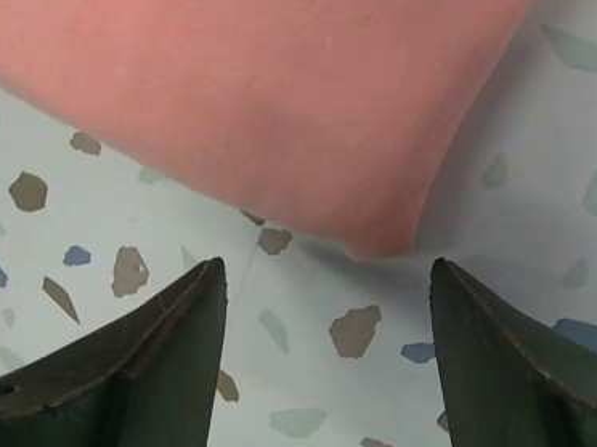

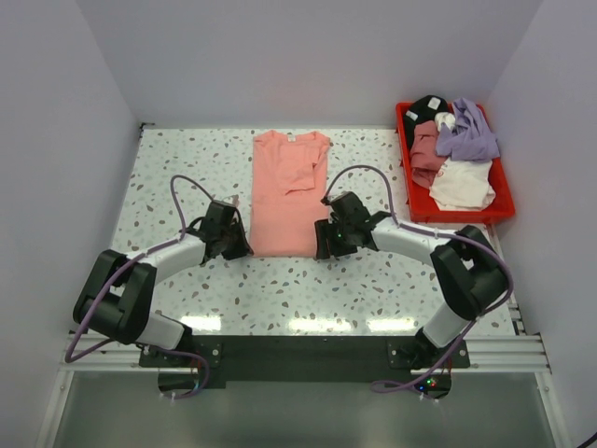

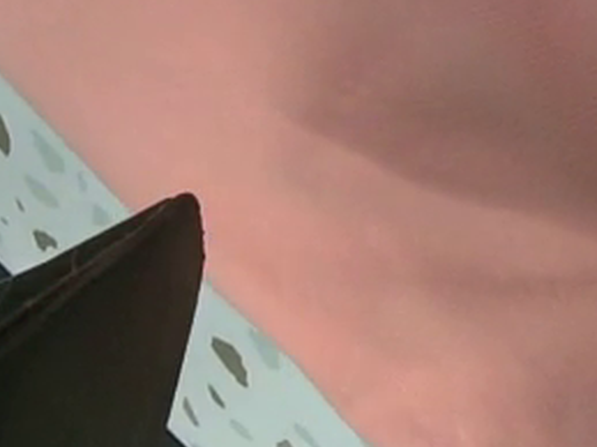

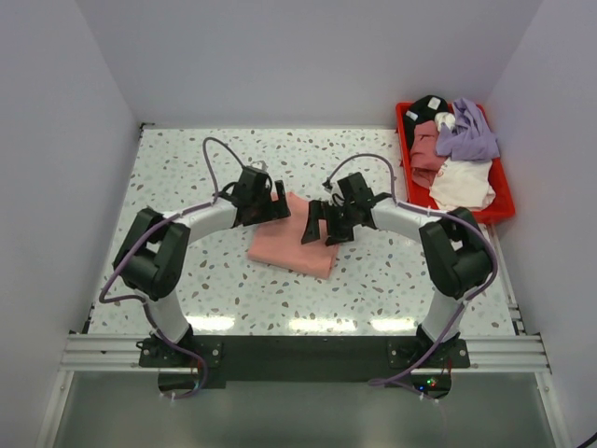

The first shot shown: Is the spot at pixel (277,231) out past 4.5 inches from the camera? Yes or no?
Yes
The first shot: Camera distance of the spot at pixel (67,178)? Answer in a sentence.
That's 7.4 inches.
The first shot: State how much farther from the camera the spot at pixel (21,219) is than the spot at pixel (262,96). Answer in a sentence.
The spot at pixel (21,219) is farther by 2.7 inches.
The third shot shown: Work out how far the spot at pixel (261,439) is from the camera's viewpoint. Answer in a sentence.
The spot at pixel (261,439) sits about 13.1 inches away.
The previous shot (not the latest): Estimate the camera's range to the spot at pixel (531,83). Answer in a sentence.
It's about 5.9 inches away.
